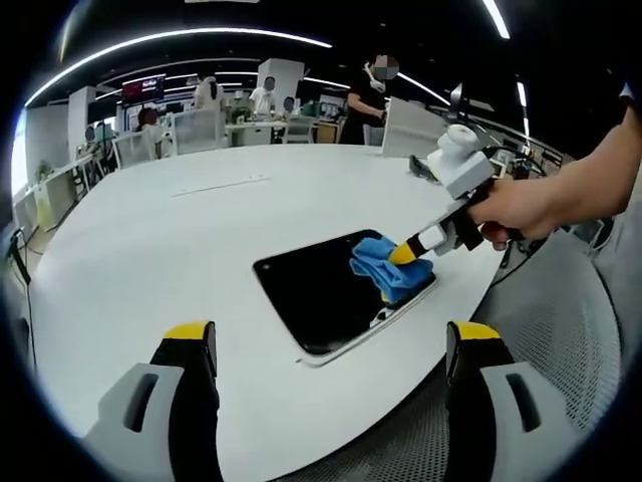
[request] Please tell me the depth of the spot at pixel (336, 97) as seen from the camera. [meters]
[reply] Roughly 4.407 meters.
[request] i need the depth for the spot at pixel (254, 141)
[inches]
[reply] Approximately 103.6 inches.
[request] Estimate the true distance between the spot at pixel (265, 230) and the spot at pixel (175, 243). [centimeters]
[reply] The distance is about 17.3 centimeters.
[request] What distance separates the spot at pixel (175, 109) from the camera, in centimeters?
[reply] Its depth is about 297.3 centimeters.
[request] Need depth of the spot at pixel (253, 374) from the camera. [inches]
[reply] That's 6.5 inches.
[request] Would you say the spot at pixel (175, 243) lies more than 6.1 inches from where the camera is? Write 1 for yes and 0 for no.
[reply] 1
